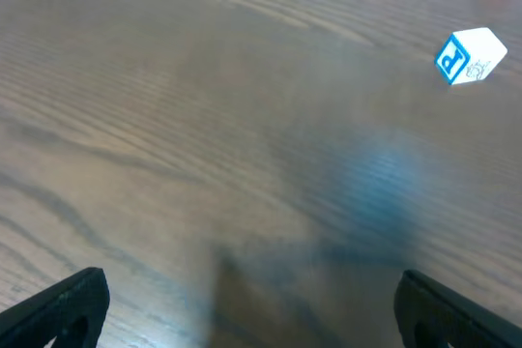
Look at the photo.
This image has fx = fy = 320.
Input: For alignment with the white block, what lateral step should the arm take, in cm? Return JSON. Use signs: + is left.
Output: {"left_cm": -16.6}
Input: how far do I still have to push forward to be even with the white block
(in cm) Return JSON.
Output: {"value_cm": 17.6}
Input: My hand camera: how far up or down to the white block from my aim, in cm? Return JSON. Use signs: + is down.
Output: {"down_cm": -5.2}
